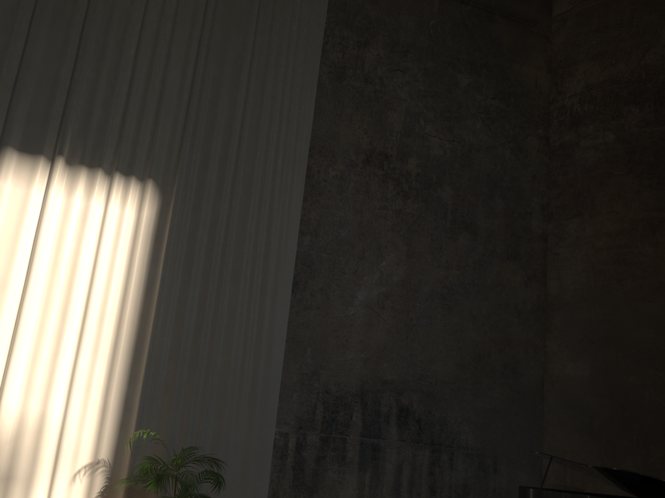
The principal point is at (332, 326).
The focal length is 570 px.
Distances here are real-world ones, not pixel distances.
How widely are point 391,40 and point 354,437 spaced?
5.96m

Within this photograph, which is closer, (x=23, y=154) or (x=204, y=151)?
(x=23, y=154)

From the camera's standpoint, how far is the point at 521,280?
859cm

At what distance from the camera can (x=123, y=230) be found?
6.80 meters

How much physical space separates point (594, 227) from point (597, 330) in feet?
5.12

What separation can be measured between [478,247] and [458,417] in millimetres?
2550

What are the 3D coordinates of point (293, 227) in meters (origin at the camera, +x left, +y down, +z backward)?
(0.51, -1.29, -7.49)

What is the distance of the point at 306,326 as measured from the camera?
7.45 metres

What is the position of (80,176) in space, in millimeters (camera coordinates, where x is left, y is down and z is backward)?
(2985, -1775, -6770)

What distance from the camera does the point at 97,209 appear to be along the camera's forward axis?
6.80m

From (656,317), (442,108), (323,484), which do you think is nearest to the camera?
(323,484)

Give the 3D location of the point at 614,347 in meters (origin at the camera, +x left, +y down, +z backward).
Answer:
(-3.91, 0.30, -7.92)

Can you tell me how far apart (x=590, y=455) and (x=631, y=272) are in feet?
8.64

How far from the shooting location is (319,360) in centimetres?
742

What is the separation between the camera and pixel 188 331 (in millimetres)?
6810

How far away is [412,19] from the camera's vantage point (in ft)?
29.1

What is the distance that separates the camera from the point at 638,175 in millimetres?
8351

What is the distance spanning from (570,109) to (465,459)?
5804mm

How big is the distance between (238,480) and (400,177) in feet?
15.6

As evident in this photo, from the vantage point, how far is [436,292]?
8.12 m

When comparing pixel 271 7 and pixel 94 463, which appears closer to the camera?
pixel 94 463

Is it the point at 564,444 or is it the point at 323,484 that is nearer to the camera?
the point at 323,484

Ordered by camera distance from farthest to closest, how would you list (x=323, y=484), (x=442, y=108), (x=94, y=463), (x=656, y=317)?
(x=442, y=108) > (x=656, y=317) > (x=323, y=484) > (x=94, y=463)
